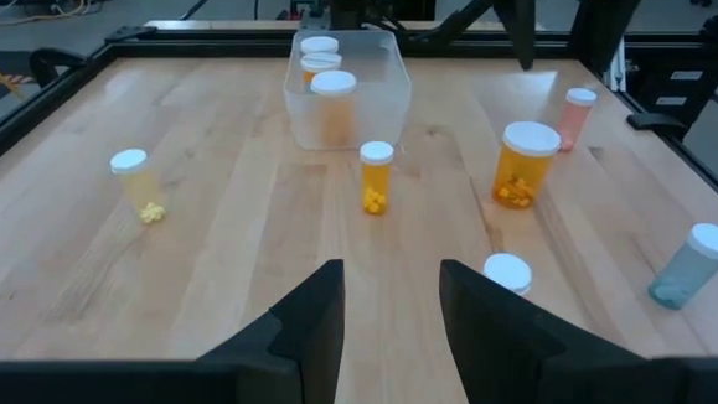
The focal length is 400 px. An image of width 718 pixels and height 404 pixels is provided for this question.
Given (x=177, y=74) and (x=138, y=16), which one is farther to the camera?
(x=138, y=16)

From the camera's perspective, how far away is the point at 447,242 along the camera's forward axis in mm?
327

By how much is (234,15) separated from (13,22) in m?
1.886

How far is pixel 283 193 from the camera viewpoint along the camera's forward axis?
1.228ft

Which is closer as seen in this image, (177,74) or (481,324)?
(481,324)

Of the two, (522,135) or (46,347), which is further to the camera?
(522,135)

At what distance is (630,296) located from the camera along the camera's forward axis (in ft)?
0.938

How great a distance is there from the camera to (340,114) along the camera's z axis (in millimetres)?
401

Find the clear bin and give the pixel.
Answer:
[386,88]

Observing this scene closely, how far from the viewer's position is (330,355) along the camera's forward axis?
8.3 cm

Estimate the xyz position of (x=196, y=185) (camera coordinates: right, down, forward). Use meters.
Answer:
(-0.156, -0.016, 0.384)

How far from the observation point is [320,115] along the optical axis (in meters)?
0.401

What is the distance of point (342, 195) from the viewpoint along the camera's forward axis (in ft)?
1.222

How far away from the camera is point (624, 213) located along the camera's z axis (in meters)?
0.352

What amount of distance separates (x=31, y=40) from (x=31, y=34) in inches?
5.35

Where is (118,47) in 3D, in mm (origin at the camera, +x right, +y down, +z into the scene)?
(-367, -236, 611)

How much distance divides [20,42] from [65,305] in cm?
376.3

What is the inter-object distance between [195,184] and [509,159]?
0.945 feet
